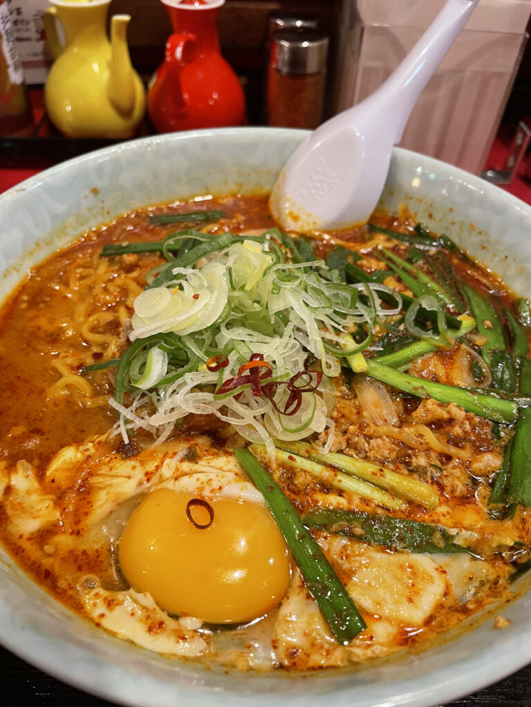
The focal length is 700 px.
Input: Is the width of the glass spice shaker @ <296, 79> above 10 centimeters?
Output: no
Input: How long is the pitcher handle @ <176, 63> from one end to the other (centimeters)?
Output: 5.8
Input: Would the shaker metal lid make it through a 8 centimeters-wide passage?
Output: yes
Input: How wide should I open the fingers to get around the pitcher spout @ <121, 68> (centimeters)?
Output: 1.6
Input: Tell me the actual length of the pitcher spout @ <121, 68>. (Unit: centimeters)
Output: 7.5
